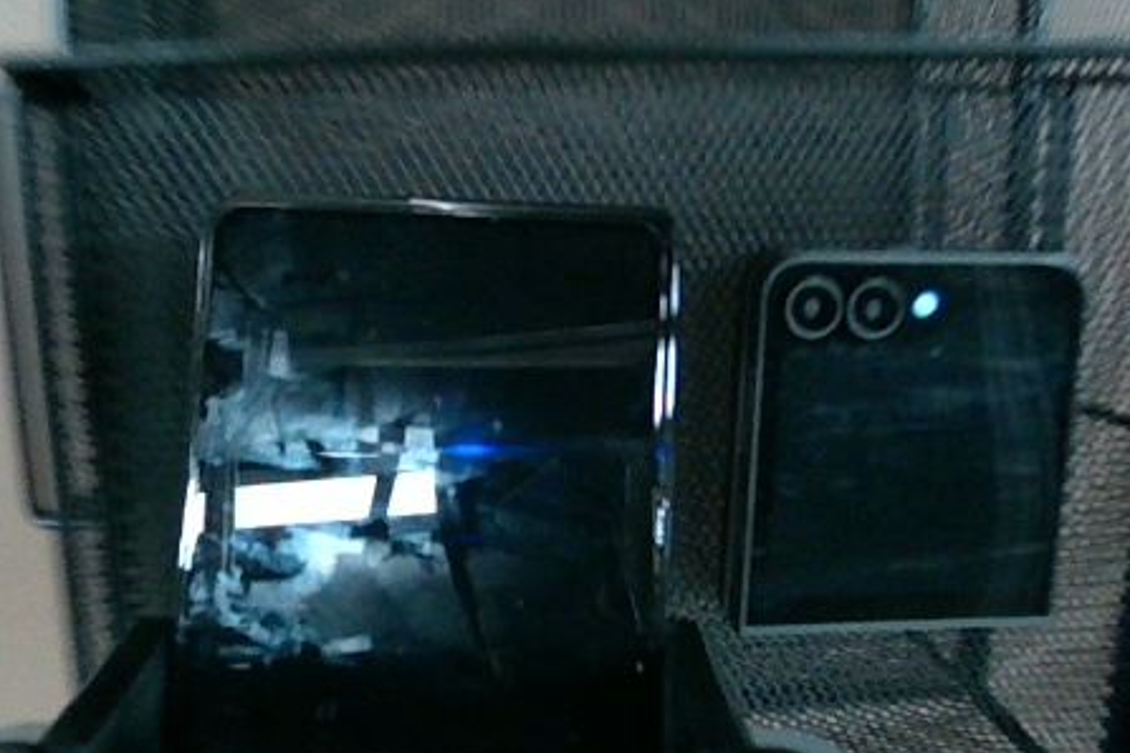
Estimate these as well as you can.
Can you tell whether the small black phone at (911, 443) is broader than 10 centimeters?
no
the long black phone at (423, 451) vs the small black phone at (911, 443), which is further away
small black phone
